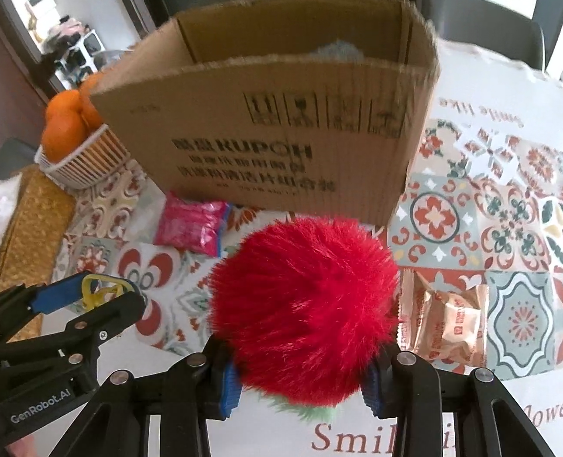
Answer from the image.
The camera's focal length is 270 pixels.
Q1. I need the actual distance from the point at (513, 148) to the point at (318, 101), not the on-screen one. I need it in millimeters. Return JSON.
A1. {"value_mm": 298}

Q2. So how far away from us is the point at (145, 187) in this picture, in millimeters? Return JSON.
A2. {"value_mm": 300}

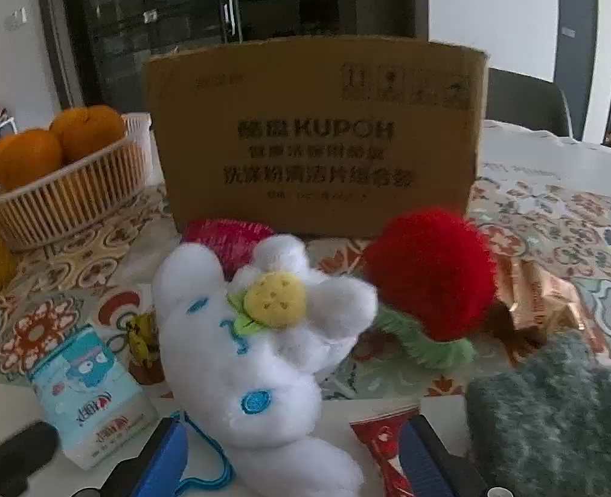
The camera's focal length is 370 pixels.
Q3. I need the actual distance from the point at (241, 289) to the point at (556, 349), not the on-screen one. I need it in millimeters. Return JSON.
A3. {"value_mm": 155}

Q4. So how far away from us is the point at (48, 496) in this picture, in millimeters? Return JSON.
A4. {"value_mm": 123}

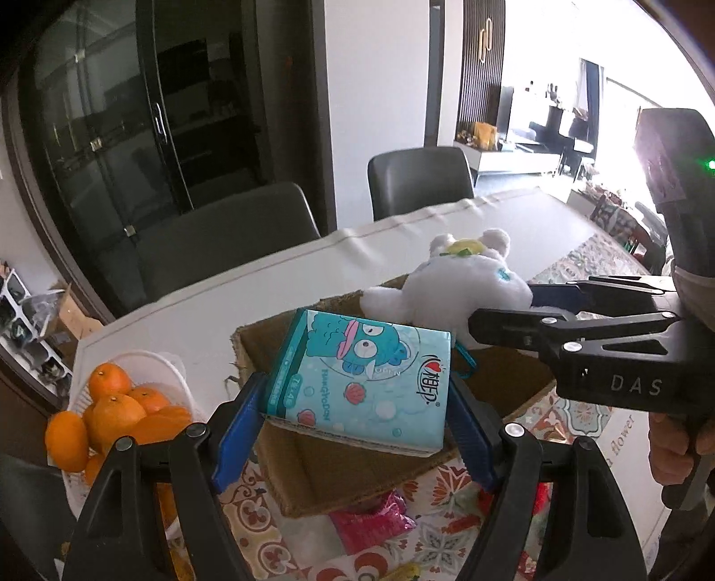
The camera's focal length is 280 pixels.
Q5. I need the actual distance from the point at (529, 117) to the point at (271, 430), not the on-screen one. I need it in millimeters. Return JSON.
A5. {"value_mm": 3995}

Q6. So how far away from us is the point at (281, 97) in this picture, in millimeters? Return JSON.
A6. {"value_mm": 1069}

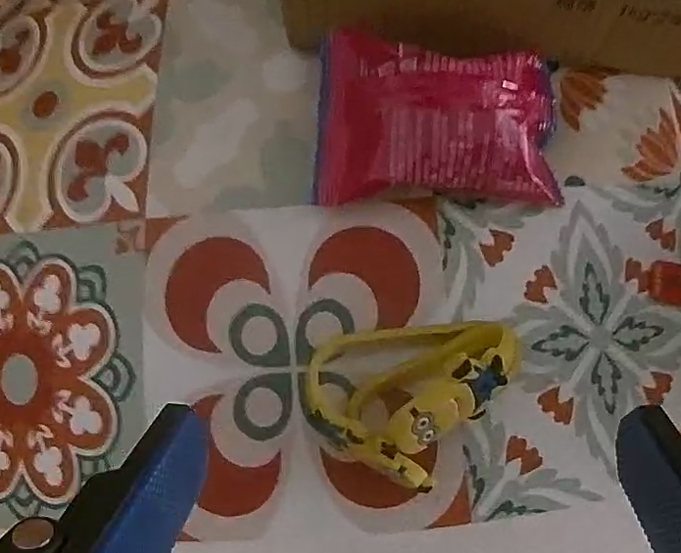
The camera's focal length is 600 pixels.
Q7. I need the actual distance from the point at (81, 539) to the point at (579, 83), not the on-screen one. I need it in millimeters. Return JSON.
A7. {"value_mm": 200}

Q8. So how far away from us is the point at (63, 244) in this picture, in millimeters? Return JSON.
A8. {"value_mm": 187}

